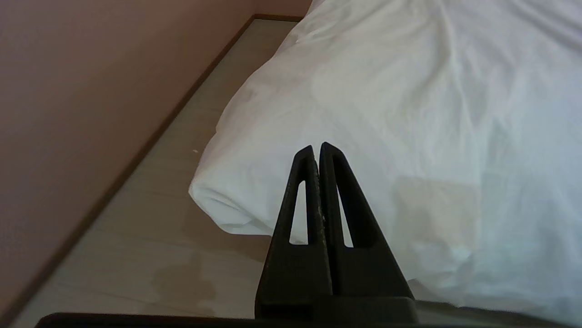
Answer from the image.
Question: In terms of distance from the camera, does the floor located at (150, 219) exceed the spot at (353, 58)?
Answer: Yes

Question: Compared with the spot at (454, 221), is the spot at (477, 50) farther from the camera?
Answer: Yes

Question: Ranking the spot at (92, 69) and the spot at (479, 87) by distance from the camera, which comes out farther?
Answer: The spot at (92, 69)

